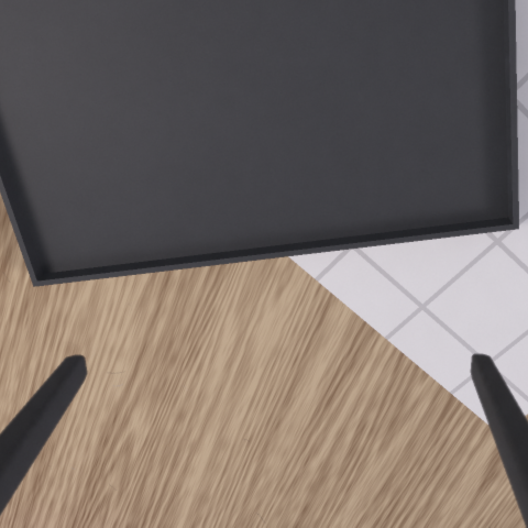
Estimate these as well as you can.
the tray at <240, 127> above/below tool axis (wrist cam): up 0.7cm
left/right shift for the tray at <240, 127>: left 2.9cm
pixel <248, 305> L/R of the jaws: left
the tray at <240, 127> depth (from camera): 28.6cm
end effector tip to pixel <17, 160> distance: 22.6cm
